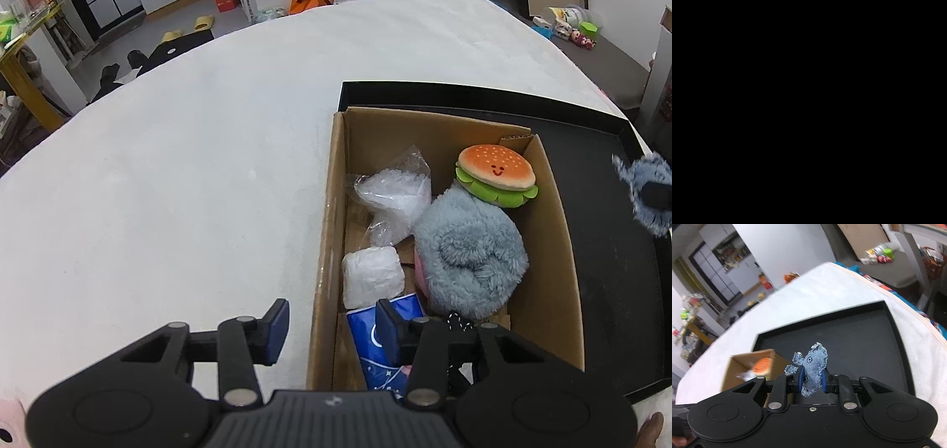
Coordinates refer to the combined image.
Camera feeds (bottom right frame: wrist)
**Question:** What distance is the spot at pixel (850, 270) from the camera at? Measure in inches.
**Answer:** 17.7 in.

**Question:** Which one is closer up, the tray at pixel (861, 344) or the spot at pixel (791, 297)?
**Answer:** The tray at pixel (861, 344).

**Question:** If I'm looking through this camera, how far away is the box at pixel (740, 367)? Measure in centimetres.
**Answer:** 29.1 cm.

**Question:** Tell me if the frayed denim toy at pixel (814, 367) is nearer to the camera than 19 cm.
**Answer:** Yes.

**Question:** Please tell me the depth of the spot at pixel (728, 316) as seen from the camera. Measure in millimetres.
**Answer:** 2222 mm.

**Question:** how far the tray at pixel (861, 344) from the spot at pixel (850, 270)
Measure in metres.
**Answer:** 0.343 m.

